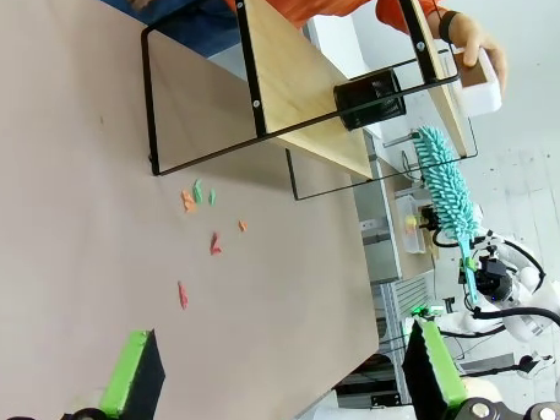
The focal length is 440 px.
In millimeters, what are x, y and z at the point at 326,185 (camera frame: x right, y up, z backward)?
(116, 61, -1091)

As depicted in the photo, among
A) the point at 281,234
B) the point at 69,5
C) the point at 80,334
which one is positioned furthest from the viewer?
the point at 281,234

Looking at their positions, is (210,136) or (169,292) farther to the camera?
(210,136)

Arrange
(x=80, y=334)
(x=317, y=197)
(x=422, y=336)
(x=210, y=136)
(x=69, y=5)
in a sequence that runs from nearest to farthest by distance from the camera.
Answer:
(x=422, y=336)
(x=80, y=334)
(x=69, y=5)
(x=210, y=136)
(x=317, y=197)

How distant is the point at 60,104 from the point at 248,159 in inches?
14.93

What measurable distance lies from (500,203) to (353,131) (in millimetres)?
2392

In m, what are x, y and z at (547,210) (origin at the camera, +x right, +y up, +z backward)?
(1.782, 0.015, -2.586)

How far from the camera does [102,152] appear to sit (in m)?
0.45

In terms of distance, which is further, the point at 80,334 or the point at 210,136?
the point at 210,136

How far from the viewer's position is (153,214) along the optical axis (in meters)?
0.51

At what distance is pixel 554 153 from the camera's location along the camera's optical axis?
261.6 centimetres

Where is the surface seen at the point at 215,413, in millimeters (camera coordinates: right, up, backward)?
(-81, -252, -506)

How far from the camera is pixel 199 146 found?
0.63 metres

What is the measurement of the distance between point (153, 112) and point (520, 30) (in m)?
2.59

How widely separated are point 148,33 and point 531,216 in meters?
2.79

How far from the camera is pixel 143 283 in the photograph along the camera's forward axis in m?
0.46

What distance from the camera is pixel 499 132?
9.213 ft

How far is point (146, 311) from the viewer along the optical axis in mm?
453

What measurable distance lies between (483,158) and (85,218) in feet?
9.60

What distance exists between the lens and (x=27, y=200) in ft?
1.16

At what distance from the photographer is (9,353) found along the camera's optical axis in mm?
296

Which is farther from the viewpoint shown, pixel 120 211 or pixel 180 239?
pixel 180 239

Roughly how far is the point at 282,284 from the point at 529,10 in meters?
2.36
